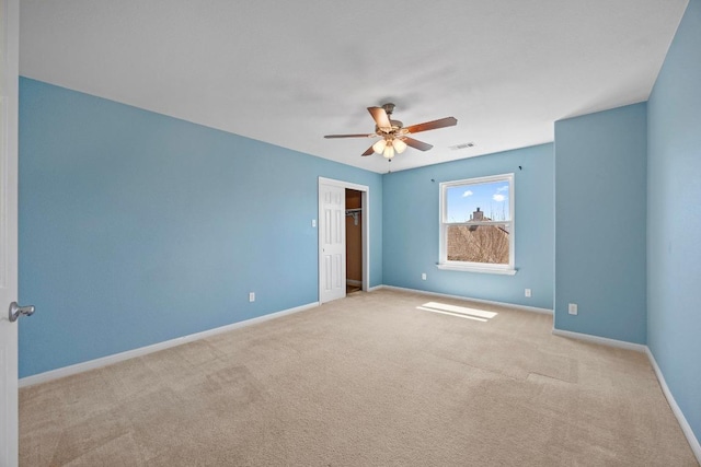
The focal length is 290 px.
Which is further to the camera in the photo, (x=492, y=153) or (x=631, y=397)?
(x=492, y=153)

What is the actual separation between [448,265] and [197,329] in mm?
4134

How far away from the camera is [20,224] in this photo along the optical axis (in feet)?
7.77

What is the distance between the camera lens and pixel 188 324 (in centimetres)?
336

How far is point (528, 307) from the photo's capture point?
4535 mm

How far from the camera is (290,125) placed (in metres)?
3.52

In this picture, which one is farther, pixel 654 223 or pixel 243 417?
pixel 654 223

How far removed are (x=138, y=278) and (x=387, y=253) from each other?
4.41 meters

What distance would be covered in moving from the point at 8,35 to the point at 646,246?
4732mm

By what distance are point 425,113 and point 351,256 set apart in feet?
13.2

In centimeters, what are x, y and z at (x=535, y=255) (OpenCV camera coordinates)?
(283, 34, 452)

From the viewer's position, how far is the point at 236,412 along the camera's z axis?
204 centimetres

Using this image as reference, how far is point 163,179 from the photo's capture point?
3182 mm

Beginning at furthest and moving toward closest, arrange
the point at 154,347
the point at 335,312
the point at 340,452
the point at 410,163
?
the point at 410,163 > the point at 335,312 > the point at 154,347 > the point at 340,452

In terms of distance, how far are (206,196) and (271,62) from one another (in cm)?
190

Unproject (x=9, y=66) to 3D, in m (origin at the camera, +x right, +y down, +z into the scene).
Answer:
(-1.27, -0.62, 1.10)

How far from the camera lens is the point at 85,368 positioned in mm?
2666

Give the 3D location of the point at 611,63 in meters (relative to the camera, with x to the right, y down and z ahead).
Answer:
(2.05, -1.33, 2.31)

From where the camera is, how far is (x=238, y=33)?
6.35ft

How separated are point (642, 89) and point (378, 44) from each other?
8.56ft

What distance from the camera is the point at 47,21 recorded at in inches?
71.3

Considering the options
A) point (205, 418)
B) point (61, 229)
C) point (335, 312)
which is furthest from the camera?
point (335, 312)
